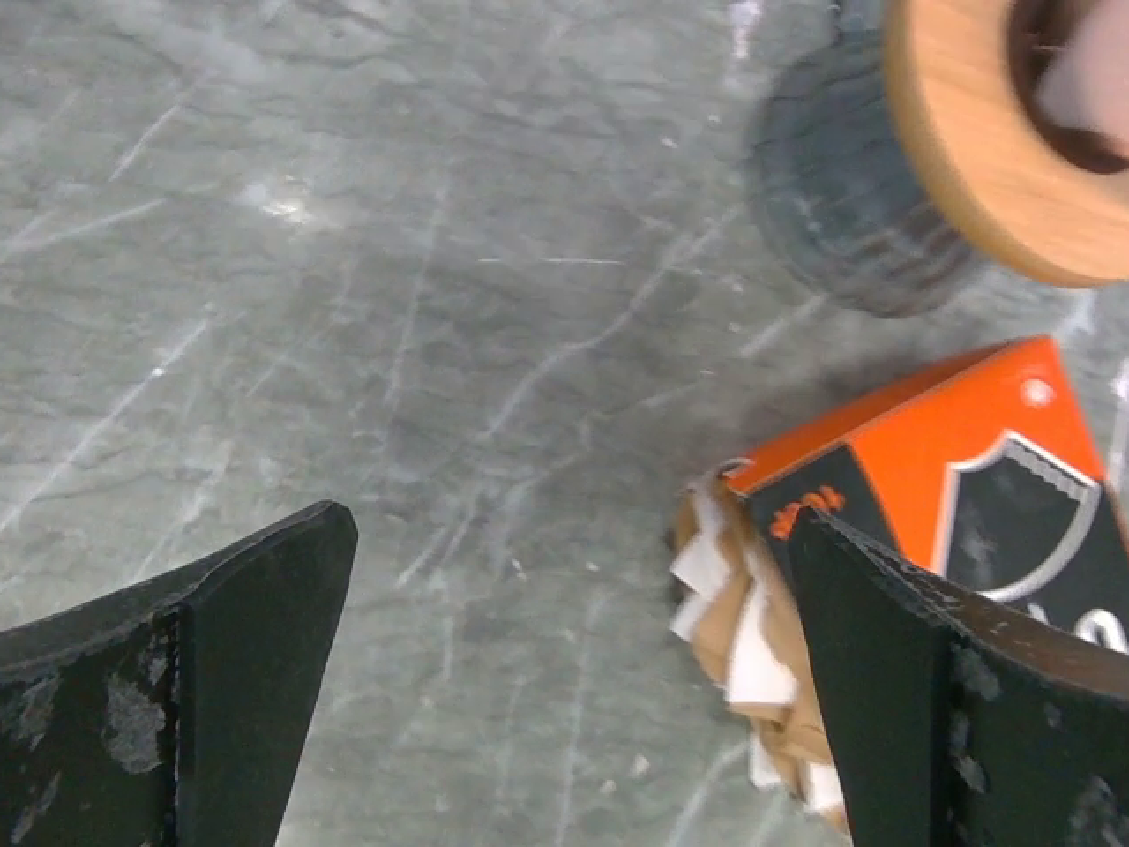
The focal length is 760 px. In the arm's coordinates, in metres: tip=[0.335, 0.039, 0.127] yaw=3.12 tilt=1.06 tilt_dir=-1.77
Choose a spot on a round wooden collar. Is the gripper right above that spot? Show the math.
Round wooden collar: pixel (1087, 219)
Where the gripper would land: (477, 526)
Error right in the image ≈ 0.145 m
Error up in the image ≈ 0.084 m
Image right, in the arm's axes = (cos(yaw), sin(yaw)) = (cos(3.12), sin(3.12)) = (-1.000, 0.022)
Image up, in the arm's axes = (-sin(yaw), cos(yaw)) = (-0.022, -1.000)
Move = error right × image right + error up × image up = 0.145 × (-1.000, 0.022) + 0.084 × (-0.022, -1.000) = (-0.147, -0.081) m
Goal = tip + move = (0.335, 0.039) + (-0.147, -0.081) = (0.188, -0.042) m
Distance to move = √((-0.147)² + (-0.081)²) = 0.168 m
Lined up (within 0.02 m)? 0.168 ≥ 0.02, so no
